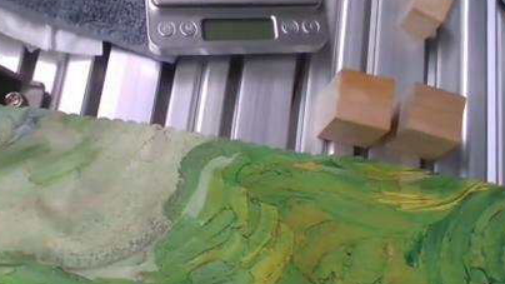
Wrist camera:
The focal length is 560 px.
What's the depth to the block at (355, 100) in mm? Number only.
309
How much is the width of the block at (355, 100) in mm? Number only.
42
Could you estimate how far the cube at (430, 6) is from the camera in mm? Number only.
344
